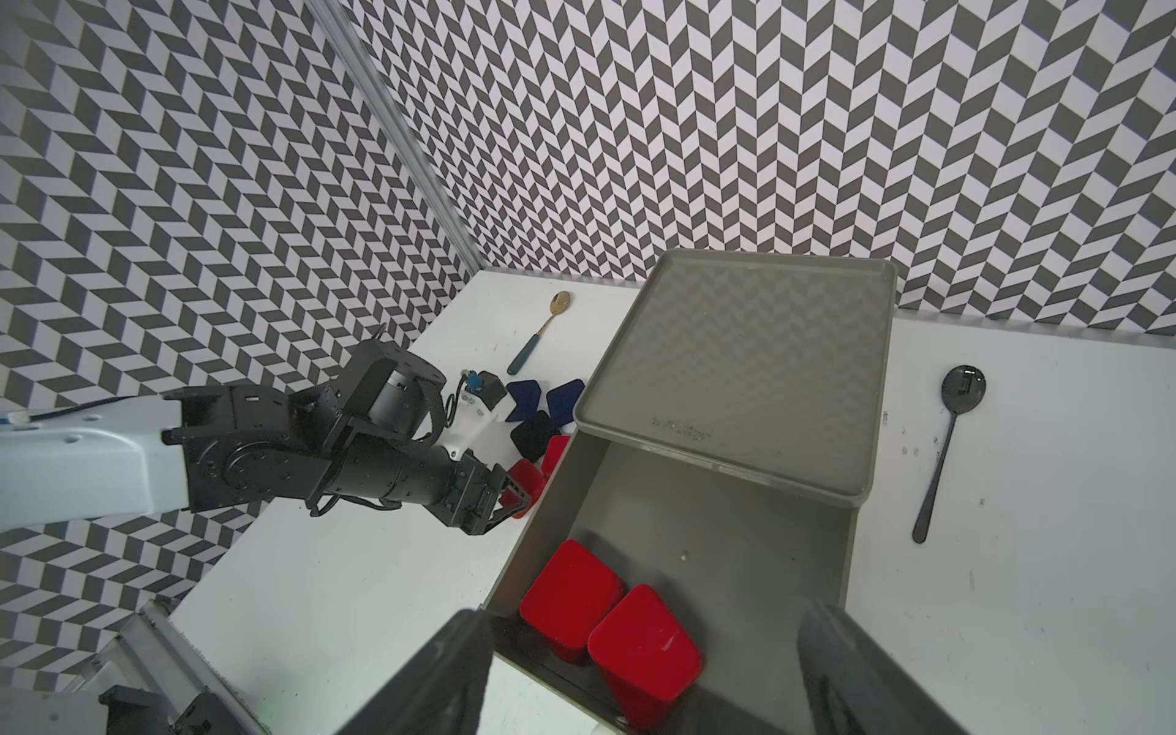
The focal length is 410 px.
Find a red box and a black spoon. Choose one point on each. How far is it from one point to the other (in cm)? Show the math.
Red box: at (573, 593), depth ≈ 27.0 cm
Black spoon: at (965, 384), depth ≈ 44.6 cm
Difference across the image ≈ 42.6 cm
Depth difference = 44.6 − 27.0 = 17.6 cm
Total distance = √(difference across the image² + depth difference²) = √(42.6² + 17.6²) = 46.1 cm
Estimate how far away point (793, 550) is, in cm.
26.6
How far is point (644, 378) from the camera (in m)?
0.31
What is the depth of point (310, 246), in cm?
63.6
